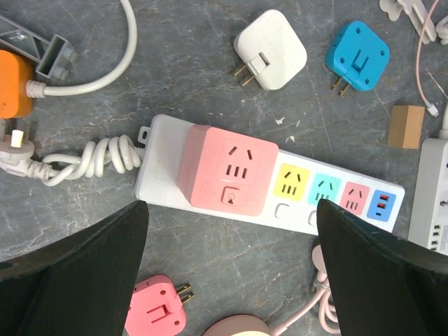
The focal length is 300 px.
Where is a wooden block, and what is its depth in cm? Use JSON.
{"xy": [407, 125], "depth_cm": 34.9}
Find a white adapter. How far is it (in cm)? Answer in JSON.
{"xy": [269, 49], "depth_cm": 28.9}
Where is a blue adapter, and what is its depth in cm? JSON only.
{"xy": [357, 56], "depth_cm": 32.1}
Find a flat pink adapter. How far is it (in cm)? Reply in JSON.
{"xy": [153, 308], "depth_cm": 30.2}
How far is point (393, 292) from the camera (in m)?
0.08
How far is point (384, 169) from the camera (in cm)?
38.3
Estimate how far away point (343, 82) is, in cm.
34.0
